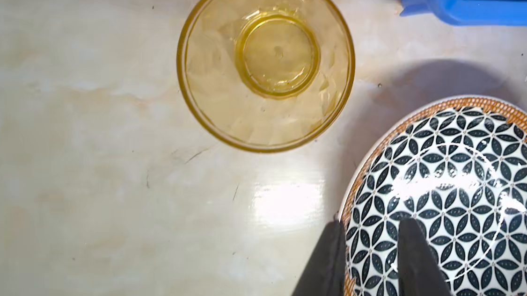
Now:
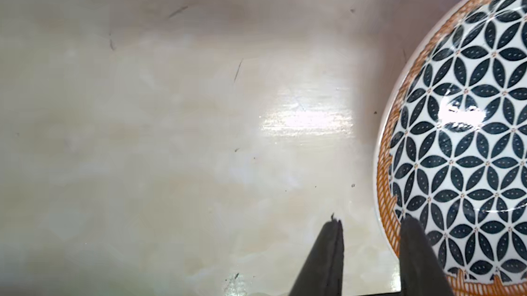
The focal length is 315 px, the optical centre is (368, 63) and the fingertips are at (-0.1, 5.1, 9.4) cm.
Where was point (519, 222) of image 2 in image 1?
[459, 289]
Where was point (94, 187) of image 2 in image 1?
[125, 295]
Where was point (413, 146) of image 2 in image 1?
[366, 236]
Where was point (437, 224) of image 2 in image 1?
out of view
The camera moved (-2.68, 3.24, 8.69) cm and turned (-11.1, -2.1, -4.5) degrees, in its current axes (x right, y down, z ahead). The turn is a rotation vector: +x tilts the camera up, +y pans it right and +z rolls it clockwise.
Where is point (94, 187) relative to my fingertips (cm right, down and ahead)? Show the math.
Same point in image 1: (125, 295)
Lens distortion: small
Corrected for the turn = (125, 295) rotated by (11.1, 2.1, 4.5) degrees = (154, 191)
Shift in x = 154 - 94 = 60 px
Pixels from centre = 154 - 368 = -214 px
Depth = (focal length · move right - pixels from centre · move ahead) / shift = (315 · (-2.68) - (-214) · 8.69) / 60 = (-844.2 - (-1859.66)) / 60 = 1015.46 / 60 = 16.9 cm
Right of the camera ≈ -14.7 cm
Down from the camera ≈ 6.3 cm
Offset = (right, down, depth) - fingertips = (-14.7, 6.3, 16.9) - (-0.1, 5.1, 9.4) = (-14.6, 1.2, 7.5) cm
Between the fingers? no
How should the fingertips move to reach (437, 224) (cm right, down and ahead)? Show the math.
Same point in image 1: out of view, so can't triangulate
Depth by eye ≈ 20.8 cm
Right of the camera ≈ 4.6 cm
Down from the camera ≈ 9.9 cm
Offset = (right, down, depth) - fingertips = (4.6, 9.9, 20.8) - (-0.1, 5.1, 9.4) = (4.7, 4.8, 11.4) cm
Between the fingers? no
